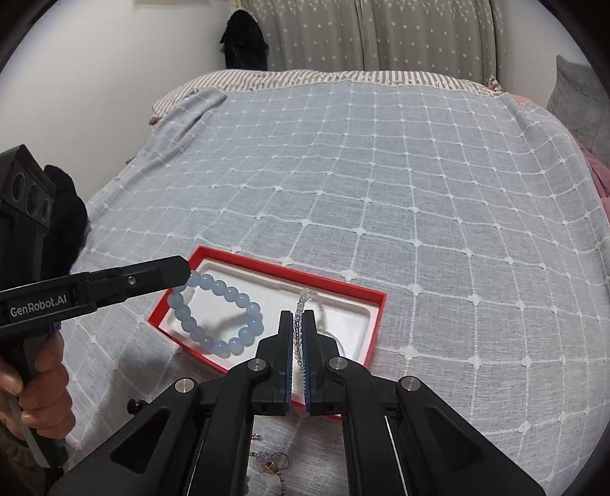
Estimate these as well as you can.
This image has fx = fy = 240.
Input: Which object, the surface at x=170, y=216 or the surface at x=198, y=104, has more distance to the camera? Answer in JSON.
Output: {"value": "surface at x=198, y=104"}
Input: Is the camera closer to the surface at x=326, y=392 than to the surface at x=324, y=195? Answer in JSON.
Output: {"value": true}
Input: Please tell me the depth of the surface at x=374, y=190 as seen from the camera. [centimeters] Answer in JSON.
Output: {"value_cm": 35.3}
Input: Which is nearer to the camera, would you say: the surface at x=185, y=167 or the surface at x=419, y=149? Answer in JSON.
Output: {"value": "surface at x=419, y=149"}
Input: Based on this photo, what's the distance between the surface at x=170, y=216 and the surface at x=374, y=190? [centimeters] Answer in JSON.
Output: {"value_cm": 36.4}
